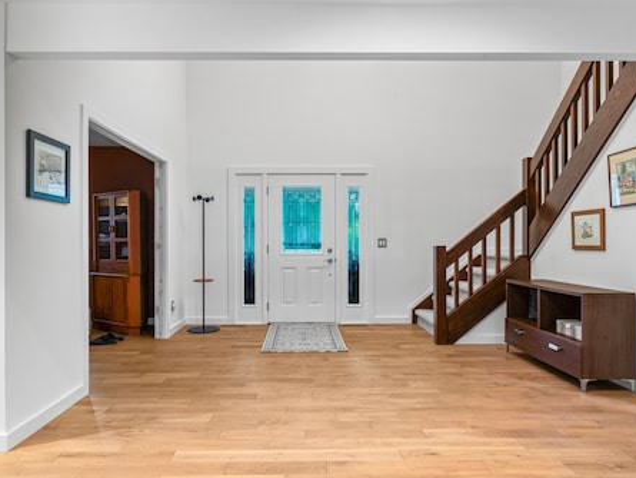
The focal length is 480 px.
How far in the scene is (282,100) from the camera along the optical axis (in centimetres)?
653

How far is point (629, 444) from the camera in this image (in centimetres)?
260

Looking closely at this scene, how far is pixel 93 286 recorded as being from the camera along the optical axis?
607 cm

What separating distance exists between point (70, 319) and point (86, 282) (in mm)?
347

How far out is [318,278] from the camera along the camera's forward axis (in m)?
6.50

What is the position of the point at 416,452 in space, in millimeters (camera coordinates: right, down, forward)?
(511, 1111, 2477)

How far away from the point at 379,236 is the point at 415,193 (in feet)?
2.43

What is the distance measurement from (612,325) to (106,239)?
548 centimetres

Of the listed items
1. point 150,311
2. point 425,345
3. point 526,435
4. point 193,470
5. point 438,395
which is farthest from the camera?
point 150,311

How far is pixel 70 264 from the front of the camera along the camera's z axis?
129 inches

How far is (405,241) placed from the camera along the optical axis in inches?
255

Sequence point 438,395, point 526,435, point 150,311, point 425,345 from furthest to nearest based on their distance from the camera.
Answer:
point 150,311 > point 425,345 > point 438,395 > point 526,435

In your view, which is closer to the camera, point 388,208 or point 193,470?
point 193,470

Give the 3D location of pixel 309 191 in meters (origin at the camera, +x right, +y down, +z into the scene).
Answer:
(-0.12, -0.64, 6.53)

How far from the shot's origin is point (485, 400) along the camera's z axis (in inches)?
132

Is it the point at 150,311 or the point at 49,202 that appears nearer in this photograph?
the point at 49,202

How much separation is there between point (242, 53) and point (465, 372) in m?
3.04

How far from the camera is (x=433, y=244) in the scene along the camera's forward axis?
642cm

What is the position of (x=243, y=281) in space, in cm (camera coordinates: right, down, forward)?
(-100, 57, 648)

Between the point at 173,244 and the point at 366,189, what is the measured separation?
2583 mm

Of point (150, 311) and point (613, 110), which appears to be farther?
point (150, 311)

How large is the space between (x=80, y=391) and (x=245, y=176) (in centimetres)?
374

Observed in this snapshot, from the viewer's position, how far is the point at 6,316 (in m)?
2.53
